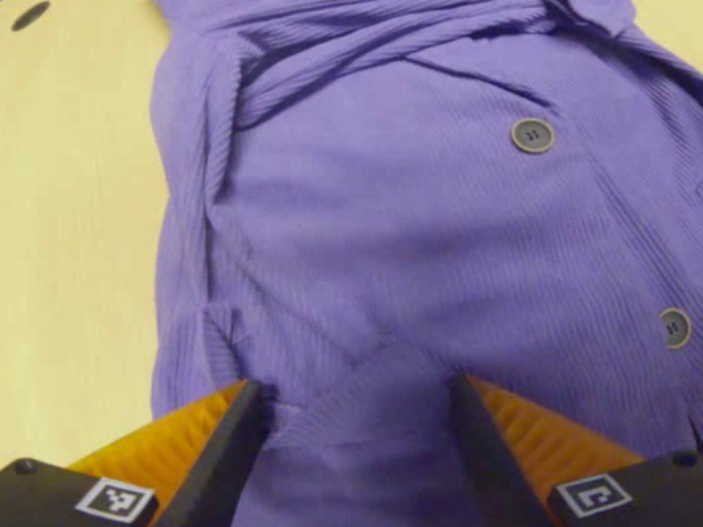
Q1. Relative to pixel (554, 305), how far back does the table seen at (24, 260) sit?
A1. 5.9 centimetres

Q2. Estimate the distance between the camera and the garment seen at (434, 181).
A2. 17.2 centimetres

Q3. How much distance lies between the table seen at (24, 260) and pixel (241, 5), point to point?
A3. 22.0 centimetres

Q4. Tell me the distance between pixel (79, 123) and the garment seen at (434, 181).
A4. 24.4 centimetres

Q5. What's nearer the camera in this picture, pixel (210, 120) or pixel (562, 386)?
A5. pixel (562, 386)

Q6. Please identify which of pixel (579, 11) and pixel (79, 123) is nearest the camera.
A6. pixel (579, 11)

Q7. the depth at pixel (62, 20)?
A7. 29.2 centimetres

